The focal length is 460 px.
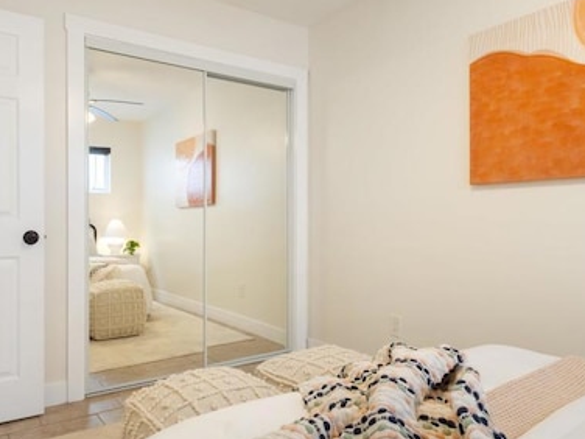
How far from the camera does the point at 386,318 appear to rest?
9.72 feet

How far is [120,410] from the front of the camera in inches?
95.9

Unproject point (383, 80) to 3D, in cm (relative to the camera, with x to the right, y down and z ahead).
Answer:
(58, -89, 303)

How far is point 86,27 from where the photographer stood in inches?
104

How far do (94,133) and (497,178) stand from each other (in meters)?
2.30

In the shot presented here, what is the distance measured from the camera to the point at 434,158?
2720 millimetres

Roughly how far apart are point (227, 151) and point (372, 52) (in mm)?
1188

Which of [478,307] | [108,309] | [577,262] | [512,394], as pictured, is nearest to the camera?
[512,394]

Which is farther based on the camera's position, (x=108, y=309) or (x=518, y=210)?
(x=108, y=309)

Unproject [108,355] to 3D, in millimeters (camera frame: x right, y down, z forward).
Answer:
(-1200, 887, 2938)

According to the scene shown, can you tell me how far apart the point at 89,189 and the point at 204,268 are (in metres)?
0.94

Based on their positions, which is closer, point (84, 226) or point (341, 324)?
point (84, 226)

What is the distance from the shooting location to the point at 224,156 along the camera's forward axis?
10.9 feet

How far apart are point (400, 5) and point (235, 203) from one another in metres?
1.68

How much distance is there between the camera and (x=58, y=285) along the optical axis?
8.33 feet

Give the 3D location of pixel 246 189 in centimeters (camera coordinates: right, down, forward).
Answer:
(-35, -22, 346)

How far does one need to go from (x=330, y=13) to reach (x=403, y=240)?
175 centimetres

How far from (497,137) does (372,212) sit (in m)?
0.94

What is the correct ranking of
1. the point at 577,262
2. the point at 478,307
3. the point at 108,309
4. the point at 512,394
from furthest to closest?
the point at 108,309 → the point at 478,307 → the point at 577,262 → the point at 512,394

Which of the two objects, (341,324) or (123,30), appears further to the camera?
(341,324)

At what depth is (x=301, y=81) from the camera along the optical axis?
360 centimetres

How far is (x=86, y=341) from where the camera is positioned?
2618 millimetres

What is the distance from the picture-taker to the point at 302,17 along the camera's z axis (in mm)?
3481
